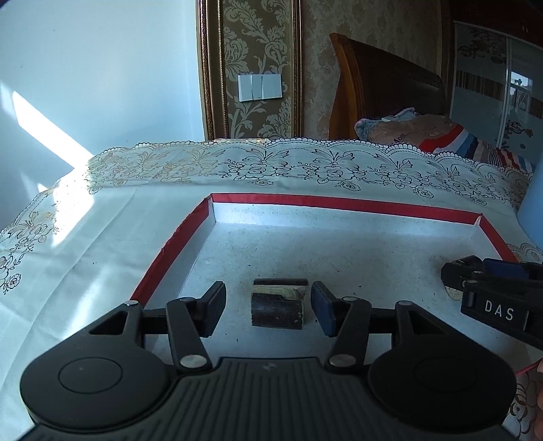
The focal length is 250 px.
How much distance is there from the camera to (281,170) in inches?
15.16

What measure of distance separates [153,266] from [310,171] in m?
0.279

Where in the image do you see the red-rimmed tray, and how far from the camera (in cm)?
(339, 205), 24.4 cm

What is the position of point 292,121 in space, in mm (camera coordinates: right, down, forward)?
(92, -399, 911)

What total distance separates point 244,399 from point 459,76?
3741 millimetres

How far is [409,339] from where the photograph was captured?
0.065m

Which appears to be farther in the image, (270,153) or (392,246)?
(270,153)

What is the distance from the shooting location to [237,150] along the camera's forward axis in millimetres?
459

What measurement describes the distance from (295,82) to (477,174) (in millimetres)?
697

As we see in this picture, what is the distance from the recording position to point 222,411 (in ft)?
0.139

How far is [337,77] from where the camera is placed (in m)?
1.006

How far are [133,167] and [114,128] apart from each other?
0.316m

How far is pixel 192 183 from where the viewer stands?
35.1 cm

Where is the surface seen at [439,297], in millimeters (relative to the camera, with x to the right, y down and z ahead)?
(145, 60, 173)

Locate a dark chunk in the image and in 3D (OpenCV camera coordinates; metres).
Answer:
(277,307), at (0.006, 0.049, 0.149)

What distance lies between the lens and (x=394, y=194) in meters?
0.321

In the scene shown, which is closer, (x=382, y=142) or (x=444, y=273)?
(x=444, y=273)

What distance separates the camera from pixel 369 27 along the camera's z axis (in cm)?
97.9

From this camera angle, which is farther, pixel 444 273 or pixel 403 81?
pixel 403 81
